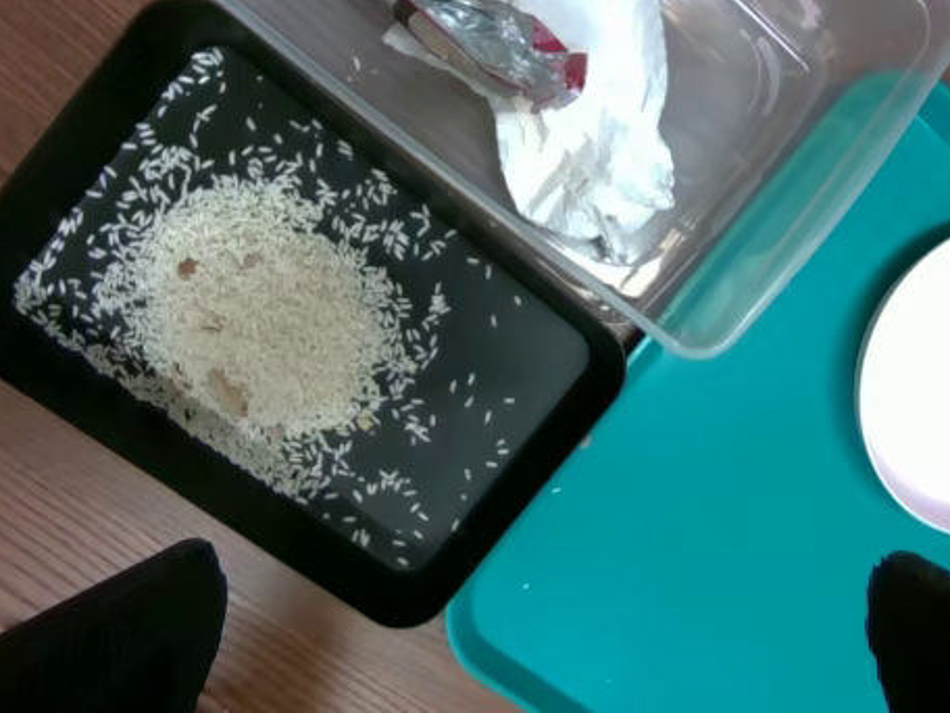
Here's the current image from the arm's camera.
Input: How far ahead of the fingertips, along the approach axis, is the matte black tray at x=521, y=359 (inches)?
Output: 9.9 inches forward.
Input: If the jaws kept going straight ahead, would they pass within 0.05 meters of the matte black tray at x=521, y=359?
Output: No.
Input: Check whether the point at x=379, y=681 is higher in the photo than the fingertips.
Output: No.
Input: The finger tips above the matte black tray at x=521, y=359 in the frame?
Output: No.
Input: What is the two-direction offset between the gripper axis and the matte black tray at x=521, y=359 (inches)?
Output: 0.6 inches left and 3.8 inches down.
